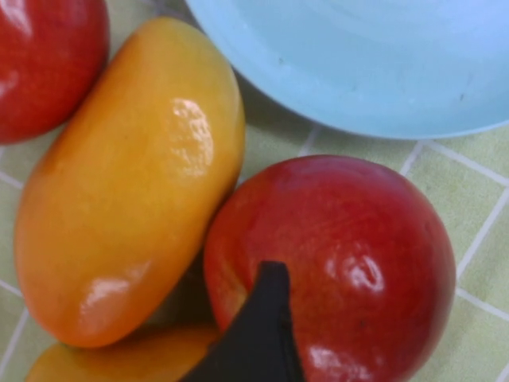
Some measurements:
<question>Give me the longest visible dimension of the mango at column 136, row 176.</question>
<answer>Roughly 4.5 inches at its longest.</answer>
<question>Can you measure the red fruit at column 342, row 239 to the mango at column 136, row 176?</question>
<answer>It's about 2.7 inches.</answer>
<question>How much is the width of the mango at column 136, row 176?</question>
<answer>Close to 2.4 inches.</answer>
